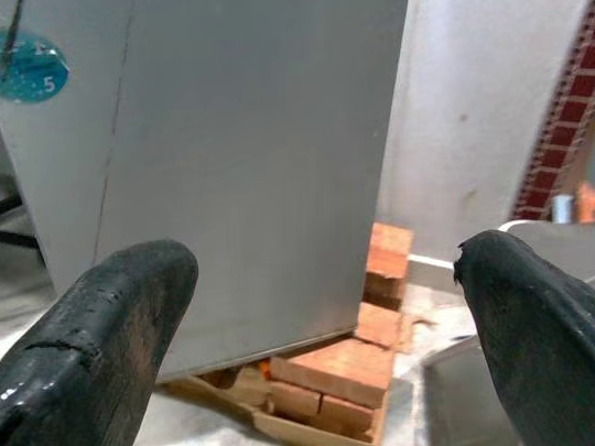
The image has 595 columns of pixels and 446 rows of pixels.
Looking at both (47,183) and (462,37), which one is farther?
(462,37)

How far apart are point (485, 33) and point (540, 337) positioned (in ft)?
3.219

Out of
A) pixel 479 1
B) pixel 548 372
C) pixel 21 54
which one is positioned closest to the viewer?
pixel 548 372

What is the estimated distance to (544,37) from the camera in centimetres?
88.0

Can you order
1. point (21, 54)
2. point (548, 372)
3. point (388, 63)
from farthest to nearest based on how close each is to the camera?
1. point (388, 63)
2. point (21, 54)
3. point (548, 372)

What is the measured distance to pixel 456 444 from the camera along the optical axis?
0.871 meters

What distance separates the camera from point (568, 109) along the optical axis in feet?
3.030

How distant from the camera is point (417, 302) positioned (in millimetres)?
1172

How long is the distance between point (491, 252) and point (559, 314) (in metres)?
0.024

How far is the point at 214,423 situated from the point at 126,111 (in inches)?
26.24

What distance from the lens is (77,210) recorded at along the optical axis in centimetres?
48.8

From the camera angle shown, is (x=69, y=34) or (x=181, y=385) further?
(x=181, y=385)

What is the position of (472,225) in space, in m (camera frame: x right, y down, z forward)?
(0.432, 0.006, 1.110)

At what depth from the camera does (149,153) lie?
1.616ft

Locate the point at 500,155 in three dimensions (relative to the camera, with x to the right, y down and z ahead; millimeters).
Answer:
(456, -151, 1009)

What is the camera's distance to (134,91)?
0.455 m

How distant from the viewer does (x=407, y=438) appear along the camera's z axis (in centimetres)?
87.5

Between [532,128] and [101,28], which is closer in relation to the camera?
[101,28]

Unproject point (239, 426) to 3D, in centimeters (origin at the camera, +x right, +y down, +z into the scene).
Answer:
(-11.6, 40.6, 87.5)

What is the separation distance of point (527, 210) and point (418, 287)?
336 mm

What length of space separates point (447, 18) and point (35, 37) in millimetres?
783

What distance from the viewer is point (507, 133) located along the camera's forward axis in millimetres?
983

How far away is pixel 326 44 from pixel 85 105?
275 mm
